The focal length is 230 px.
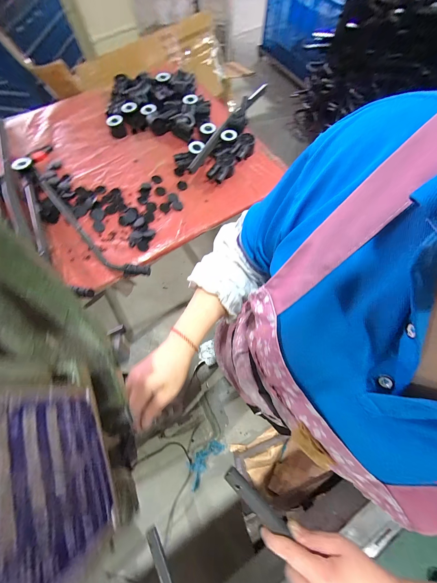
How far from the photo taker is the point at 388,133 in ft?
0.54

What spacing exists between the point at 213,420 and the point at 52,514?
4.091ft

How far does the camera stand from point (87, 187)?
75.1cm

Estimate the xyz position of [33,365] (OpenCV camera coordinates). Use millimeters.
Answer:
(-95, 38, 116)

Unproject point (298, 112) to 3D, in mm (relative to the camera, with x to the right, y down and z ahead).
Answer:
(715, -1605, 2035)

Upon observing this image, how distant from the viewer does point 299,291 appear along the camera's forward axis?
0.21 metres

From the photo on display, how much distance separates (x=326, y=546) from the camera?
26.3 centimetres

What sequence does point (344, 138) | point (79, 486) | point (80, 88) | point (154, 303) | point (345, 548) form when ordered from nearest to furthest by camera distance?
point (79, 486) → point (344, 138) → point (345, 548) → point (80, 88) → point (154, 303)

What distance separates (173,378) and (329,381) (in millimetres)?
192

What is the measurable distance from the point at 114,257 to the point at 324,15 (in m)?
2.68

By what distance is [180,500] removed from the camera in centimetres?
110.9

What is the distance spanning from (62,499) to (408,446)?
232mm

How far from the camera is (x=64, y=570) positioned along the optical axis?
82 millimetres

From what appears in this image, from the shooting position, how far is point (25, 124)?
34.02 inches

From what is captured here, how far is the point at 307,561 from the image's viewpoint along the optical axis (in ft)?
0.82

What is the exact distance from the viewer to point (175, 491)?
108.5cm

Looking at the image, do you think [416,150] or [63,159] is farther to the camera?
[63,159]

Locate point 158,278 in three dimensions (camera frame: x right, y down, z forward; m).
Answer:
(-0.398, -0.087, 1.492)

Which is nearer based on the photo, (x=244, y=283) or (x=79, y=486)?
(x=79, y=486)

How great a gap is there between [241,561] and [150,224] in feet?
4.36

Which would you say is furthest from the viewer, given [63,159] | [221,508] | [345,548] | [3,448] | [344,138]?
[221,508]

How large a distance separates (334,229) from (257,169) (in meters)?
0.68

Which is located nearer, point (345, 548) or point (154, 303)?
point (345, 548)
